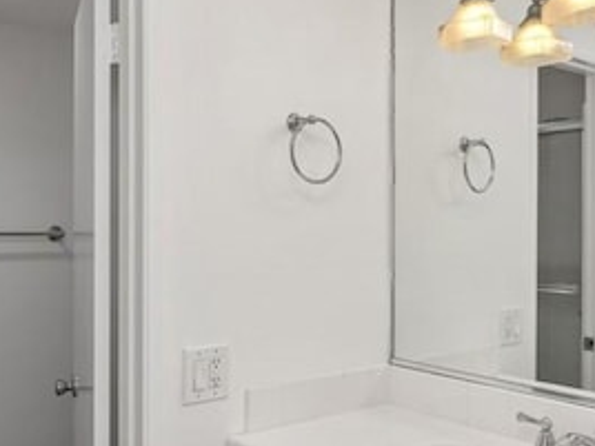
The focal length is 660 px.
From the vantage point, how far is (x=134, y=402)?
1.42 meters

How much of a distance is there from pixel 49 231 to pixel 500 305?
6.21 feet

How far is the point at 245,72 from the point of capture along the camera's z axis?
1588 millimetres

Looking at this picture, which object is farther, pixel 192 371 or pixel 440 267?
pixel 440 267

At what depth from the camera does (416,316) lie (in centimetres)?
191

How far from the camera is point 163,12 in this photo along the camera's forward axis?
144cm

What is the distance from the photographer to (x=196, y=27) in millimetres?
1500

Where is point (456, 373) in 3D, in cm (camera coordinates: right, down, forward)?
(40, 40, 178)

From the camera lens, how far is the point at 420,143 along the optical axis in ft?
6.26

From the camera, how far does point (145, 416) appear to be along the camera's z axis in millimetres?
1409

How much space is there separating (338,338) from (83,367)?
2.25 feet

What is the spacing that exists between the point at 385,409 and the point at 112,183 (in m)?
0.98

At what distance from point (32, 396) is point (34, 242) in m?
0.67

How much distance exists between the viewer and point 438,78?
188cm

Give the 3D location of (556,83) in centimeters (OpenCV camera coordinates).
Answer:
(61, -33, 167)

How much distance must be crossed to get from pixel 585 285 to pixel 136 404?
109 centimetres

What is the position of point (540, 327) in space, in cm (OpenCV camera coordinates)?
(59, 26, 170)

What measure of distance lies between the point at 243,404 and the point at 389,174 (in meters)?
0.79

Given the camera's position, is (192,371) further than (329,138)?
No

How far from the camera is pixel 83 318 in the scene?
1.68 m
